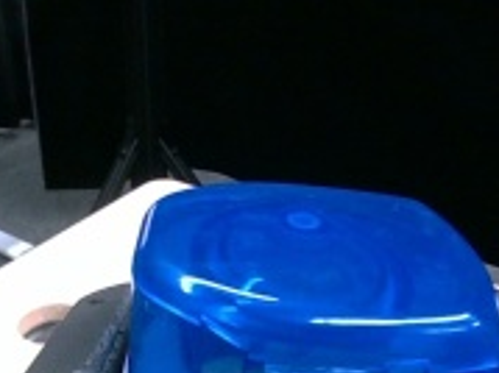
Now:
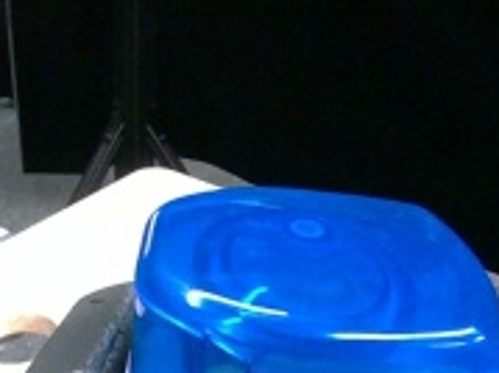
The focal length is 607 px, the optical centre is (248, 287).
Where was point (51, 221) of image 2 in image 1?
[70, 232]
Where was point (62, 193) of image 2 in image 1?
[82, 207]
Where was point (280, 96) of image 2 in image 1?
[281, 107]
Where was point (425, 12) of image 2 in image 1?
[410, 24]
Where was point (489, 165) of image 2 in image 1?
[478, 163]
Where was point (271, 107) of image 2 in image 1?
[273, 118]
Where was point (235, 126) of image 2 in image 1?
[241, 137]
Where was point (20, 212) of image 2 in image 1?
[44, 227]
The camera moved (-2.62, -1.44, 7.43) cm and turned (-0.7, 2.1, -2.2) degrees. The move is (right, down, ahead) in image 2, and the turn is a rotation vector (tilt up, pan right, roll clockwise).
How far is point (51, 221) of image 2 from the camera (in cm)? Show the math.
Match in image 1: (70, 232)
Lens distortion: small
With the camera's turn undone = (70, 232) rotated by (0.7, -2.1, 2.2) degrees = (48, 217)
Parallax in y = 217 − 221 = -4 px, too small to triangulate
Estimated depth ≈ 47.4 cm
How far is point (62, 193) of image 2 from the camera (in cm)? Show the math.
Match in image 1: (82, 207)
Lens distortion: small
With the camera's turn undone = (82, 207) rotated by (0.7, -2.1, 2.2) degrees = (61, 192)
Parallax in x = 61 − 62 = -1 px, too small to triangulate
Estimated depth ≈ 184.1 cm
